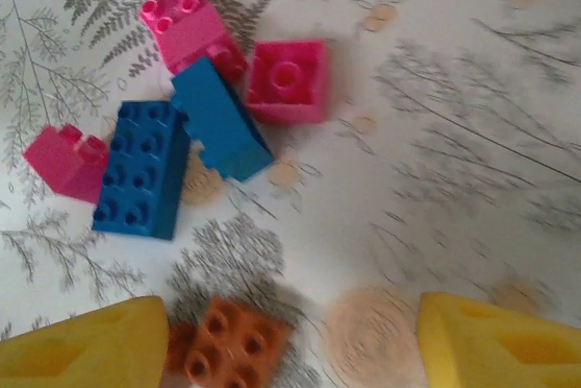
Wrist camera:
How far ahead along the tool axis is the blue brick at pixel (142, 183) from the TCP, in centimetres? Round it. Number only.
Answer:
9
Calculate the end-effector-frame translation, excluding approach, that aligns the gripper with the orange-brown lego brick at pixel (236, 353). (Unit: centimetres) Round it. Number only. Use signs: + is left and up.
Answer:
[2, -5]
Along the tool's pointing axis, how far past the tip is the small magenta brick at pixel (287, 92), in centimetres? Round it. Number only.
Answer:
10
what sideways move puts the gripper in line with the blue brick at pixel (142, 183), in centimetres? Round it. Number only. Positive means left.
Answer:
7
quick one: wrist camera frame, up or down for the fingers to point at the small magenta brick at pixel (287, 92)
Answer:
up
